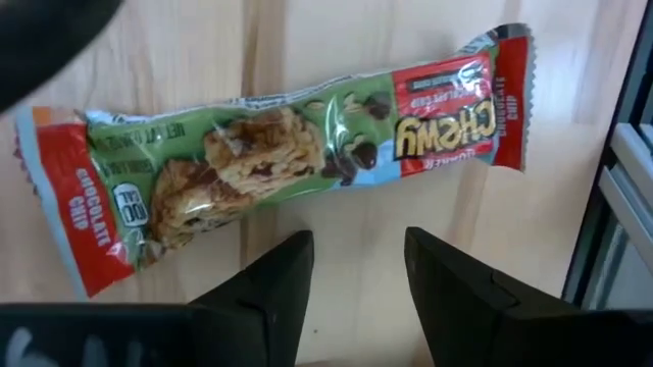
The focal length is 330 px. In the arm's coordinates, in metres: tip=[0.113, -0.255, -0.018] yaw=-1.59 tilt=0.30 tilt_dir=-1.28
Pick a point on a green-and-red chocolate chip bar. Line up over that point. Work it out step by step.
Green-and-red chocolate chip bar: at (275, 153)
Spot straight below the gripper: (359, 244)
Gap right in the picture ≈ -0.028 m
Gap up in the picture ≈ 0.033 m
Picture right, in the arm's axes = (cos(yaw), sin(yaw)) = (cos(-1.59), sin(-1.59)) = (-0.019, -1.000)
Picture up, in the arm's axes = (-sin(yaw), cos(yaw)) = (1.000, -0.019)
Move = gap right * picture right + gap up * picture up = -0.028 * (-0.019, -1.000) + 0.033 * (1.000, -0.019) = (0.034, 0.027) m
New position = tip + move = (0.113, -0.255) + (0.034, 0.027) = (0.147, -0.228) m
Length of the move = sqrt(0.034^2 + 0.027^2) = 0.043 m
Lined up before the move (within 0.02 m)? 0.043 >= 0.02, so no
